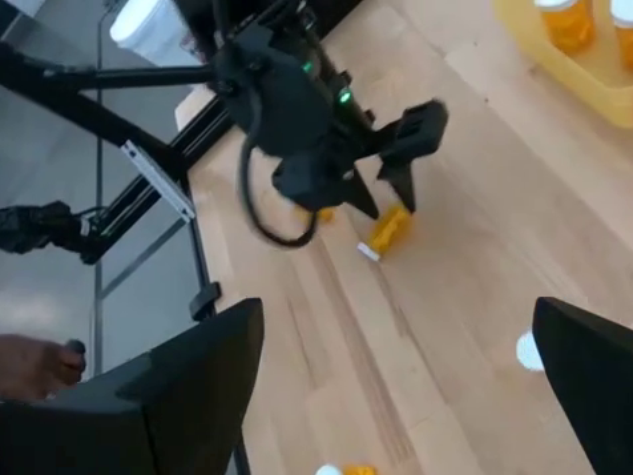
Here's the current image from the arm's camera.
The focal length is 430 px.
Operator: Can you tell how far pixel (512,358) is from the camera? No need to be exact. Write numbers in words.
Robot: Thirty-three centimetres.
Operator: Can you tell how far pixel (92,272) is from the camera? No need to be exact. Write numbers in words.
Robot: Two hundred sixty-seven centimetres.
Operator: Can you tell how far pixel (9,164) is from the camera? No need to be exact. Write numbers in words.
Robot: Four hundred forty centimetres.
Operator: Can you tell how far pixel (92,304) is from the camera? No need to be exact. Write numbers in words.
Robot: Two hundred fifty-three centimetres.
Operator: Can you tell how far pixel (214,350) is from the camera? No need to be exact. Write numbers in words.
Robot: Eight centimetres.
